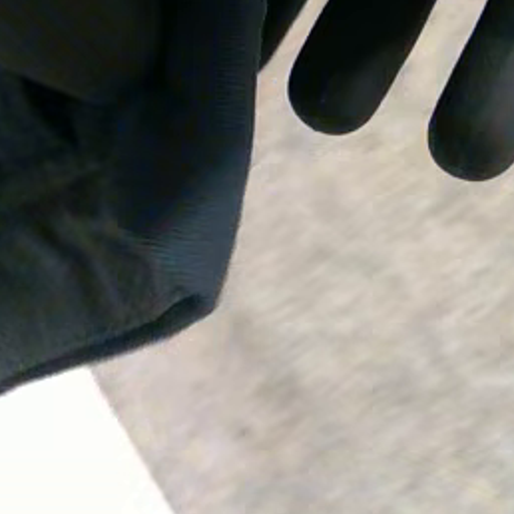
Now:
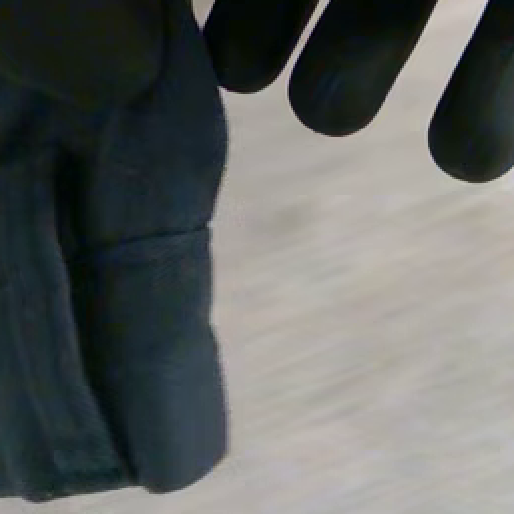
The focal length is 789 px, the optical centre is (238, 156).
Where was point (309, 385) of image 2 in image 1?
[423, 202]
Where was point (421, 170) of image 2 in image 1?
hidden
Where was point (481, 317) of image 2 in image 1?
out of view
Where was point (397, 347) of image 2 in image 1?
hidden
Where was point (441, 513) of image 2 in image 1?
out of view
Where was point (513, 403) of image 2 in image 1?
out of view
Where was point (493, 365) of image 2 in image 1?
out of view
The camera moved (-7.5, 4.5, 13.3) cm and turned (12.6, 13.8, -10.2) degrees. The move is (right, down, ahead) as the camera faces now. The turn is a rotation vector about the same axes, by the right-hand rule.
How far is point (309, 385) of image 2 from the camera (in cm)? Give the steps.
Same point in image 1: (423, 202)
Lens distortion: small
Without the rotation = (423, 202) rotated by (-12.6, -13.8, 10.2) degrees = (207, 394)
Shift in x = 207 − 309 = -102 px
Pixels from centre = 207 − 238 = -31 px
Depth = (focal length × move right − pixels from centre × move ahead) ÷ shift = (789 × (-7.5) − (-31) × 13.3) ÷ (-102) = (-5917.5 − (-412.3)) ÷ (-102) = -5505.2 ÷ (-102) = 54.0 cm
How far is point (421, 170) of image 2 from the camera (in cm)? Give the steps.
Same point in image 1: hidden, so can't triangulate
Estimated depth ≈ 57.3 cm
